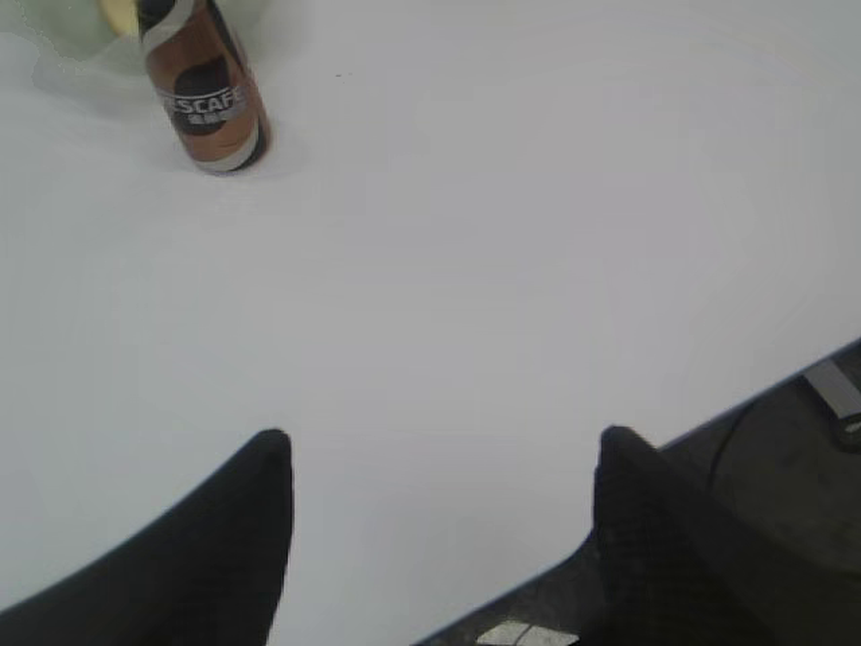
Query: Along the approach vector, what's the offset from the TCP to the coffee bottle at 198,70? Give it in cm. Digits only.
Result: 28.3
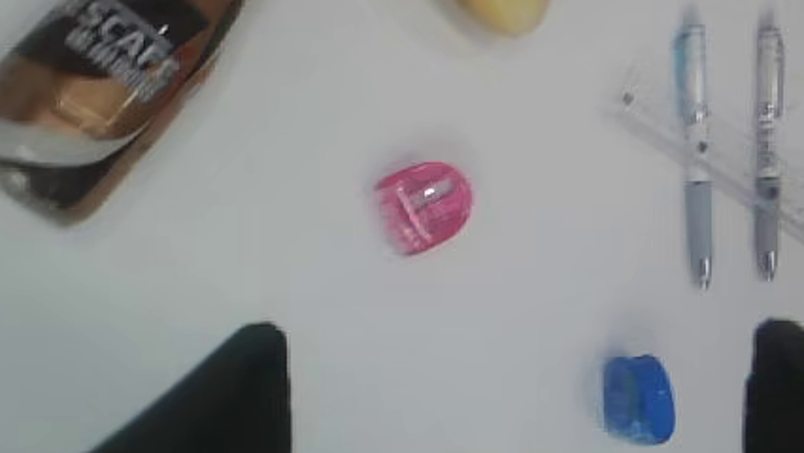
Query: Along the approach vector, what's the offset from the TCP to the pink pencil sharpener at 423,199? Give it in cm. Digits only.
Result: 26.9
